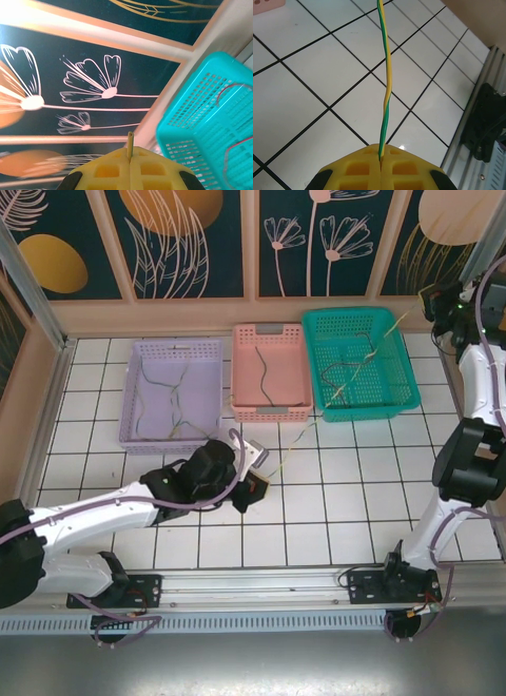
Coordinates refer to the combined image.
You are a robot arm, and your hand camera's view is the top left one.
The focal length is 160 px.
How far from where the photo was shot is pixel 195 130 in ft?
1.383

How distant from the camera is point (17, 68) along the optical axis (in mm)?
277

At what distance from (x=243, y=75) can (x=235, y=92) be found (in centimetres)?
6.2

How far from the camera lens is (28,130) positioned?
408 millimetres

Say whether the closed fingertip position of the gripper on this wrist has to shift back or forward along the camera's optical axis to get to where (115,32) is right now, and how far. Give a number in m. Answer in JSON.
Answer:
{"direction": "forward", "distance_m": 0.175}

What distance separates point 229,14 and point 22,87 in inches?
16.47

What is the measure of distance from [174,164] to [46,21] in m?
0.259

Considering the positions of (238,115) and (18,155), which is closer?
(238,115)

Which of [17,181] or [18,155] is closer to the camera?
[18,155]

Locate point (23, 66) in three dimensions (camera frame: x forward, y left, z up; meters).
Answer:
(0.276, 0.183, 0.054)

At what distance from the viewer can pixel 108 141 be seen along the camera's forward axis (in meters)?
0.541

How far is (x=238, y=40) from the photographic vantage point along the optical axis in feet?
1.091

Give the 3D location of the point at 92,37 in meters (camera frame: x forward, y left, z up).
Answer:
(0.265, 0.057, 0.101)

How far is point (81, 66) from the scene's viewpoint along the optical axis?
303 millimetres

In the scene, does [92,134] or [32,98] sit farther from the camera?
[92,134]

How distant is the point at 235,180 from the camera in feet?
1.058

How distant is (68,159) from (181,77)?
1.616 ft

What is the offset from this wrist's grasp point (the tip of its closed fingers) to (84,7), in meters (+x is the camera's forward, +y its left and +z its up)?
(0.137, 0.064, 0.166)

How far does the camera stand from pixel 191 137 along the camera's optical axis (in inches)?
16.79

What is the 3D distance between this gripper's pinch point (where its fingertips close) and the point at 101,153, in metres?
0.550

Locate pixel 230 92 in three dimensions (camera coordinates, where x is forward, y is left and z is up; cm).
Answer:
(33.8, -22.9, 0.8)

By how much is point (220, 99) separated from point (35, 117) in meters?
0.440

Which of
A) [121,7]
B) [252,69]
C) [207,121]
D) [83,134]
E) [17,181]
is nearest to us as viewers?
[121,7]

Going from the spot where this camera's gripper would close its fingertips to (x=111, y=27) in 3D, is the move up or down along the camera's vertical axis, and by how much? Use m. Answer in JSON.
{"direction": "up", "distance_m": 0.150}

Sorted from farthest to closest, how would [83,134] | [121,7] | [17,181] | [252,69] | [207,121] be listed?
[17,181], [83,134], [207,121], [252,69], [121,7]

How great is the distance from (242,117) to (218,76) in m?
0.100

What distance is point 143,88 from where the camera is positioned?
1.260 feet
